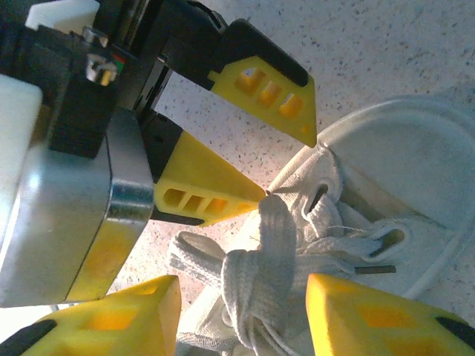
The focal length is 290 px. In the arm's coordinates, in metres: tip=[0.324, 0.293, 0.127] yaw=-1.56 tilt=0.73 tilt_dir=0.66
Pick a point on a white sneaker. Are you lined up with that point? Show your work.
White sneaker: at (376, 214)
Spot straight below the gripper: (271, 274)
Offset right in the image ≈ 0.035 m
Offset up in the image ≈ 0.023 m
Image right, in the arm's axes = (cos(yaw), sin(yaw)) = (cos(-1.56), sin(-1.56)) = (0.011, -1.000)
Image up, in the arm's axes = (-sin(yaw), cos(yaw)) = (1.000, 0.011)
Move = offset right × image right + offset up × image up = 0.035 × (0.011, -1.000) + 0.023 × (1.000, 0.011) = (0.023, -0.035) m
Goal = tip + move = (0.324, 0.293) + (0.023, -0.035) = (0.347, 0.258) m
Distance to move = √(0.023² + (-0.035)²) = 0.042 m
Lined up (within 0.02 m)? 0.042 ≥ 0.02, so no
